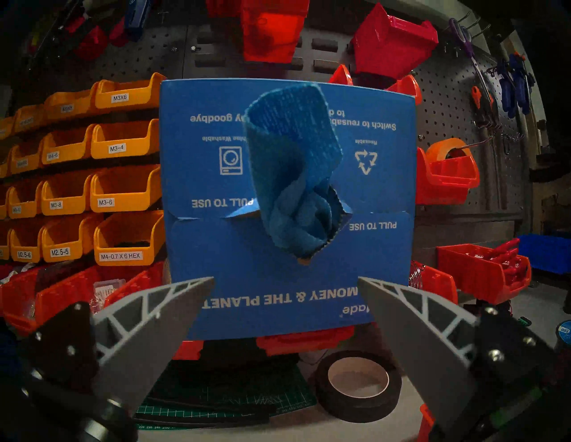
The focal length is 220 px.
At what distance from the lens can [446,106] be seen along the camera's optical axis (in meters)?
0.435

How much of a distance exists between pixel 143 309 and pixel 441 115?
607mm

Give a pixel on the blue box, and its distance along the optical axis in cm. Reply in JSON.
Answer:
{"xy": [216, 246], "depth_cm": 14.2}

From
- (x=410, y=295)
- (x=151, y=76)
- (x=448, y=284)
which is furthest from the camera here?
(x=151, y=76)

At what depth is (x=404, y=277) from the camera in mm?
168

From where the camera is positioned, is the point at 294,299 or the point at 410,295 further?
the point at 294,299

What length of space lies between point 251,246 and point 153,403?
26.6cm

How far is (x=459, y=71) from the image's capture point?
1.442 ft

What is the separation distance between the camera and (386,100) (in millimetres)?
146

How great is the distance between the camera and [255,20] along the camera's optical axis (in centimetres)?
25.3

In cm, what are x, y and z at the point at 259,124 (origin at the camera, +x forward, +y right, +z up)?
(8.6, -1.0, 3.9)

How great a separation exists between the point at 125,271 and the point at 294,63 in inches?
18.15

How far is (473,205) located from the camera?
460 millimetres

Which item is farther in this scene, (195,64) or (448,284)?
(195,64)

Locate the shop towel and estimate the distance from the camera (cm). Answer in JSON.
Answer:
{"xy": [293, 172], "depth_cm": 10.2}

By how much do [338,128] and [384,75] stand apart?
377mm

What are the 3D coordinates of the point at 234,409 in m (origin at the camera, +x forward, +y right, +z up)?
(0.225, -0.060, -0.223)

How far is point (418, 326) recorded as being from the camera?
0.063 m

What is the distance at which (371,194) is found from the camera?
15.3 cm
